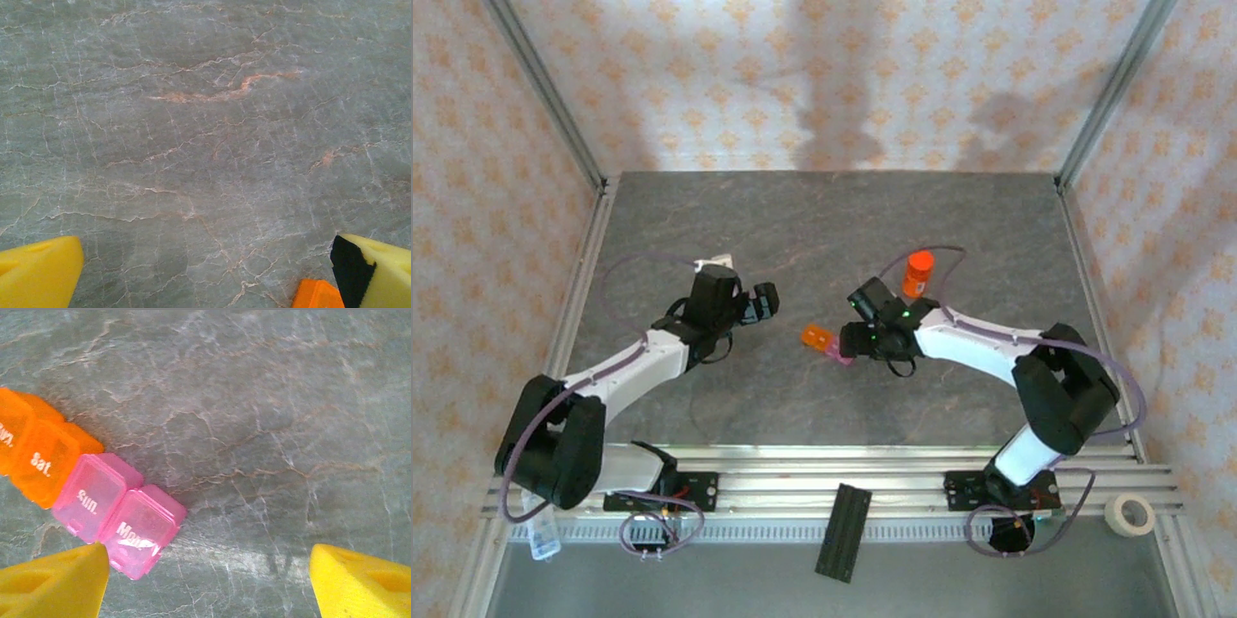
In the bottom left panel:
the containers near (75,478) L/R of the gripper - Left
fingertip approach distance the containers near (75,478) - 1.4 in
